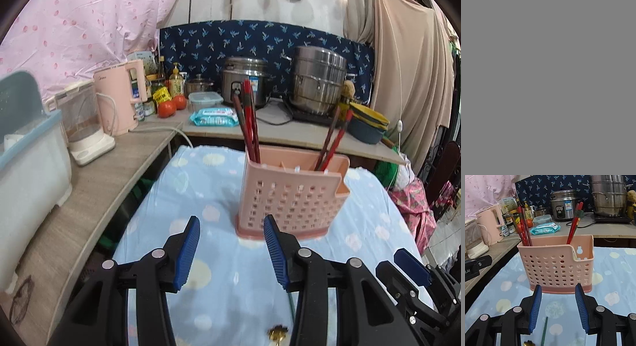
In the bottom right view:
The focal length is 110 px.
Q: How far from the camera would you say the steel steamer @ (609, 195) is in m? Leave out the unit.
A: 0.601
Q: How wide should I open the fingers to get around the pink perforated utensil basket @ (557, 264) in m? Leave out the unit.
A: 0.179
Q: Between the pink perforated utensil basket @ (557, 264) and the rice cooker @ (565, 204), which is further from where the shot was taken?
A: rice cooker
